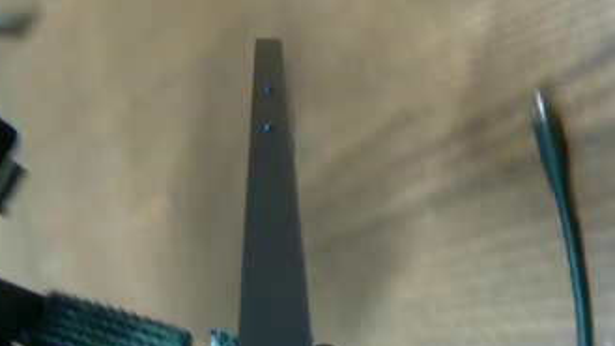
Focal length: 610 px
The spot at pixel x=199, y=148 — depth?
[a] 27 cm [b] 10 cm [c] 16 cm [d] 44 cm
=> d
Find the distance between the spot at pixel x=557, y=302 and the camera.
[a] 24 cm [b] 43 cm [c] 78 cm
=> a
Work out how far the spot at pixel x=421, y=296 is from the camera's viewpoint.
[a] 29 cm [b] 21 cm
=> a
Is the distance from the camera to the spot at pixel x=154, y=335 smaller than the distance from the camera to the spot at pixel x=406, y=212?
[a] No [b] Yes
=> b
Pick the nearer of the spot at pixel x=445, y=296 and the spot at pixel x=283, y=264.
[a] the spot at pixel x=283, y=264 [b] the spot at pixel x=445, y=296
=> a
